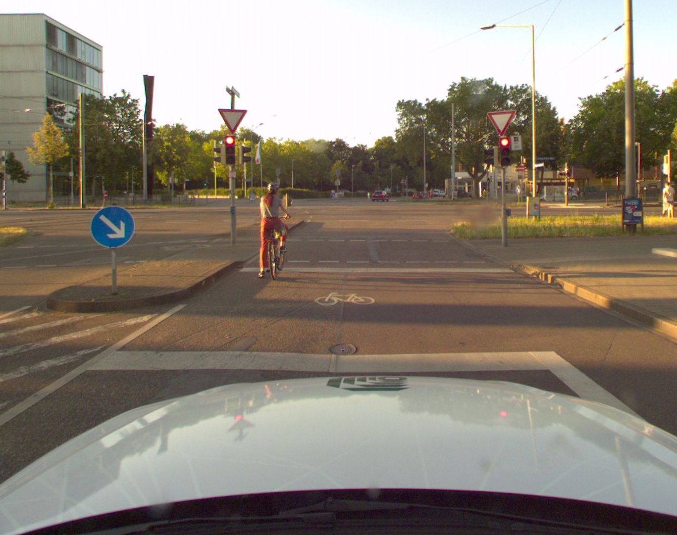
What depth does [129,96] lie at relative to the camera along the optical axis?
71.5 m

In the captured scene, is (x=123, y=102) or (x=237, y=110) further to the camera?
(x=123, y=102)

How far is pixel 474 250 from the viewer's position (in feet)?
44.7

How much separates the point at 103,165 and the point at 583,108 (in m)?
66.8

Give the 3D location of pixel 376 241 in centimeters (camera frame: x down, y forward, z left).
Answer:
(-86, 1568, -125)

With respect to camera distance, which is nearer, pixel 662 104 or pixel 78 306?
pixel 78 306

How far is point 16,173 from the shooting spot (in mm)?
63696

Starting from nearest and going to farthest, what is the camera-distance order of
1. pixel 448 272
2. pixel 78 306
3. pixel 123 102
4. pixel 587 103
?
pixel 78 306 → pixel 448 272 → pixel 587 103 → pixel 123 102

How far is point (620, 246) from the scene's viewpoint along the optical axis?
1273 cm

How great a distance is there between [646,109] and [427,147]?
2843cm

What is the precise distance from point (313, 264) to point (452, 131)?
57.0 metres

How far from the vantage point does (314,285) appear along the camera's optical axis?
27.9 feet

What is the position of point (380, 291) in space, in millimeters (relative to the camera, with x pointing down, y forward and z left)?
(358, 8000, -697)

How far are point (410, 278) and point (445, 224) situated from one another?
1433 cm

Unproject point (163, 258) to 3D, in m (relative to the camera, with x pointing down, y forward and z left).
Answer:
(-0.26, 12.24, 4.24)

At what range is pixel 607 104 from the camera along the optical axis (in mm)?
62923

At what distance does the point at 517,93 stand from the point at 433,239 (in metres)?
57.1

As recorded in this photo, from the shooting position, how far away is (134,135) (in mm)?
71265

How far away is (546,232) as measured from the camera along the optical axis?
1654 cm

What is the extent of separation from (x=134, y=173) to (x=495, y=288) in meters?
81.5

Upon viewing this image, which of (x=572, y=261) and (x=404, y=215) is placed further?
(x=404, y=215)

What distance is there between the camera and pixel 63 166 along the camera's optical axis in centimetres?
6122

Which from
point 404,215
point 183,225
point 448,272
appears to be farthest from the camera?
point 404,215
